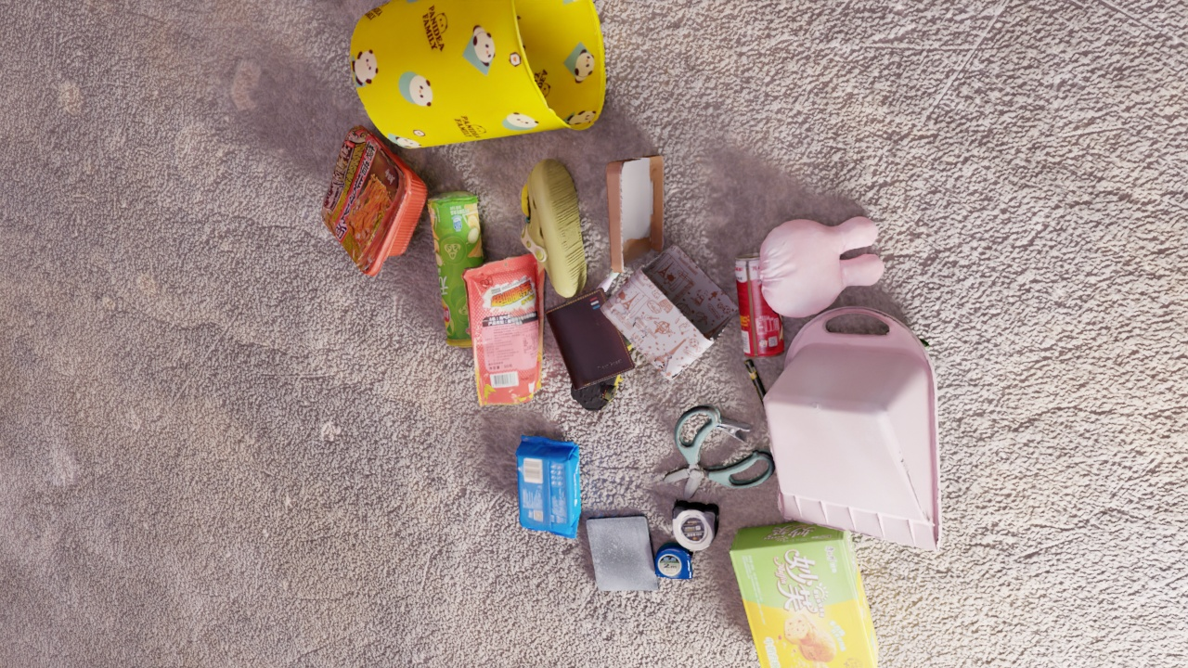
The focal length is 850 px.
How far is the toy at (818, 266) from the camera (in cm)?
105.7
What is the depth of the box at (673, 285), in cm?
107.5
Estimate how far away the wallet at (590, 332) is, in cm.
117.3
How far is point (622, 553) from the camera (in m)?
1.274
